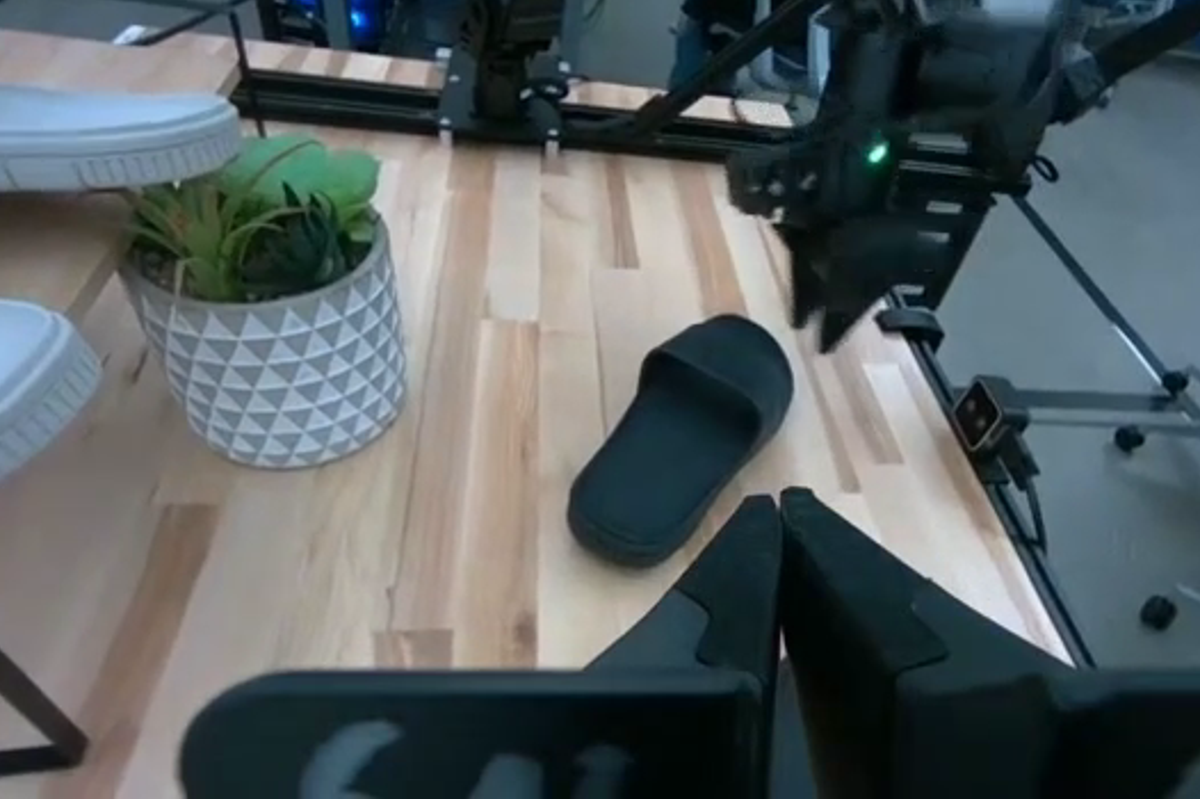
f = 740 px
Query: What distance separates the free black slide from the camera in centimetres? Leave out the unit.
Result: 48.3
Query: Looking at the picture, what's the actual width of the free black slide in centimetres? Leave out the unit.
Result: 8.3
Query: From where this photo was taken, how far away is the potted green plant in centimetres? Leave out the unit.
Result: 36.8
